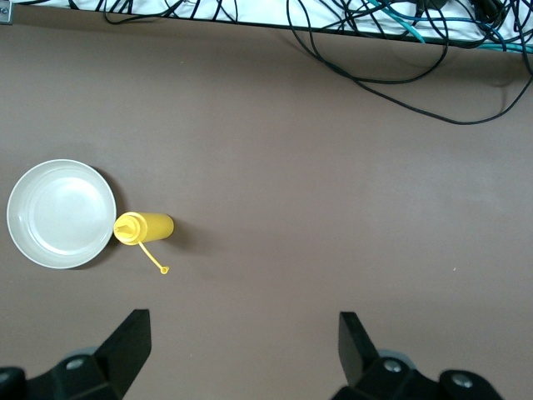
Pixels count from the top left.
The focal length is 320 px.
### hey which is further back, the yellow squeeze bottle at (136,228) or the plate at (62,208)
the plate

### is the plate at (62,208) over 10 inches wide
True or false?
false

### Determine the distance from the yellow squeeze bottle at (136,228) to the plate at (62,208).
9.8 inches

